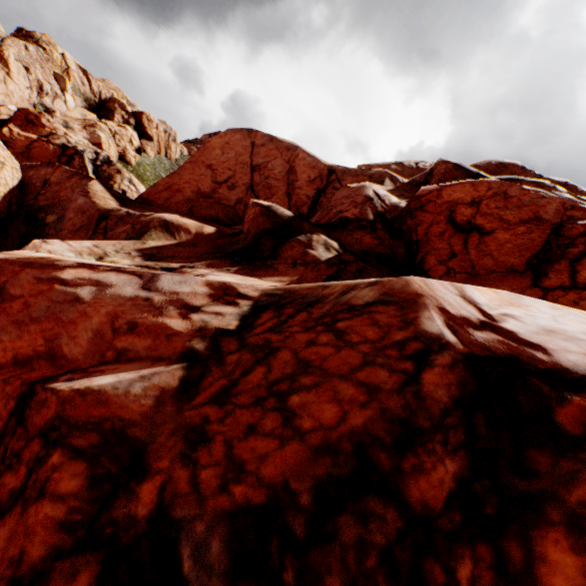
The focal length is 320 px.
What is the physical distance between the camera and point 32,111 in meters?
25.2

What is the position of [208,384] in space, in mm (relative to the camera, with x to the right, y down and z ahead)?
(-1149, 1238, 4328)

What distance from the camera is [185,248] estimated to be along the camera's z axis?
15.5 metres

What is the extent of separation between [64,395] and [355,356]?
3617 mm

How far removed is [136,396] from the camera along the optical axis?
407 cm

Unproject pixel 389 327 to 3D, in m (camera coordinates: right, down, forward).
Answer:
(1.24, 0.44, 4.12)

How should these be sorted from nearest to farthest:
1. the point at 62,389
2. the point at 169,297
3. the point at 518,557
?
the point at 518,557 → the point at 62,389 → the point at 169,297

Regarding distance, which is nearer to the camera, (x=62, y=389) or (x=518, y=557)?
(x=518, y=557)

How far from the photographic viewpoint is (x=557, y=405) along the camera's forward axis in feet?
10.5

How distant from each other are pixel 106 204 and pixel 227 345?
57.3ft

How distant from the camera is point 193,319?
522 centimetres

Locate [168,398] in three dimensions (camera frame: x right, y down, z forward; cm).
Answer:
(-163, 138, 417)

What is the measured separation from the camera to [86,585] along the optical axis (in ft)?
9.23

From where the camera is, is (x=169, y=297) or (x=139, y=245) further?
(x=139, y=245)

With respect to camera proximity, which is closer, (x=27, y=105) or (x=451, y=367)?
(x=451, y=367)

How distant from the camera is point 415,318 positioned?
4.16 meters

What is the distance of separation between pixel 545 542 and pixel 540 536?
0.05m

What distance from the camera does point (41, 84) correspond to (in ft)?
114

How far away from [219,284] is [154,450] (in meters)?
3.21

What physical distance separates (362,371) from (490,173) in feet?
100

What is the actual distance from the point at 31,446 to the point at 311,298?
418cm

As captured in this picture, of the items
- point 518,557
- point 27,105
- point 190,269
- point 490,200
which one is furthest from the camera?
point 27,105

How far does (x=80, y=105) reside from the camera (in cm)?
4638
